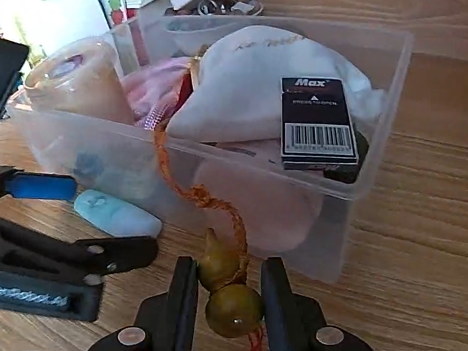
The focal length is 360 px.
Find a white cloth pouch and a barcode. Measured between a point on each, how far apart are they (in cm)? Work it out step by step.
White cloth pouch: at (236, 101), depth: about 14.3 cm
Barcode: at (303, 138), depth: about 12.3 cm
Offset in the image plane: about 2.9 cm
Depth offset = 14.3 - 12.3 = 2.0 cm
Total distance = sqrt(offset in the image plane^2 + depth offset^2) = sqrt(2.9^2 + 2.0^2) = 3.5 cm
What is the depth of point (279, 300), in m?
0.091
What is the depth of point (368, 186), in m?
0.114
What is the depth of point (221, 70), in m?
0.156
